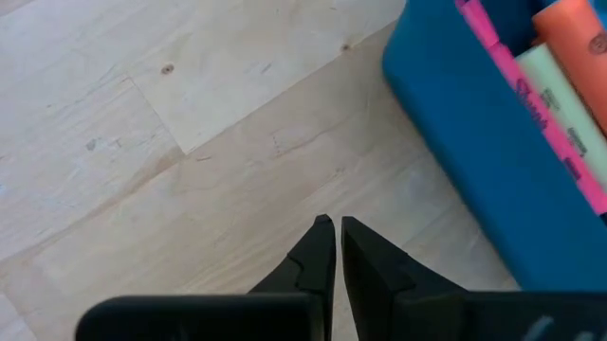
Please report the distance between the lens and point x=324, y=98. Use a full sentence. The photo places point x=324, y=98 at a depth of 6.0 inches.
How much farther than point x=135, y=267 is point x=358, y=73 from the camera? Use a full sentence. Subtracting the depth of point x=135, y=267 from that of point x=358, y=73 gives 0.8 inches.
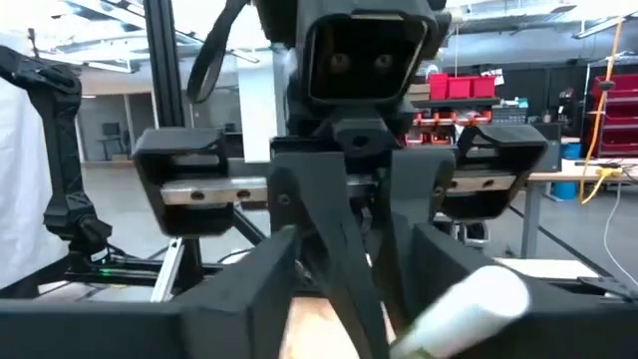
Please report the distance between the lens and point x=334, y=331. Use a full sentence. The photo places point x=334, y=331 at a depth of 18.1 inches.
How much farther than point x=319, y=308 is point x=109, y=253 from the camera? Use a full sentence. Subtracting the depth of point x=319, y=308 from that of point x=109, y=253 gives 6.2 inches.
